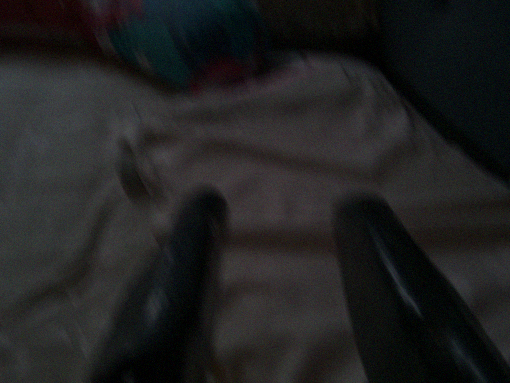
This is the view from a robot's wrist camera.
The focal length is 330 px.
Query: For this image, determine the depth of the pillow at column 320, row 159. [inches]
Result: Roughly 15.2 in from the viewpoint.
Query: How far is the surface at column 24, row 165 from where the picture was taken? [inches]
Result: Estimated at 20.8 in.
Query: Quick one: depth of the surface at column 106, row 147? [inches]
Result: The depth is 22.3 in.
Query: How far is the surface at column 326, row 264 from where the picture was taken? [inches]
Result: 11.3 in.
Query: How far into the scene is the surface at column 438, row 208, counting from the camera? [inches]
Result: It's roughly 12.7 in from the lens.
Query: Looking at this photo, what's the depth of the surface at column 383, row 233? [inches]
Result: Estimated at 2.9 in.
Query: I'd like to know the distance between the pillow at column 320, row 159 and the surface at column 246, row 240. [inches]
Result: I get 5.6 in.
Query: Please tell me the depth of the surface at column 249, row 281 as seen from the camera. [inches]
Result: The surface at column 249, row 281 sits about 11.1 in away.
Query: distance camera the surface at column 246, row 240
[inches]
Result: The surface at column 246, row 240 sits about 12.1 in away.
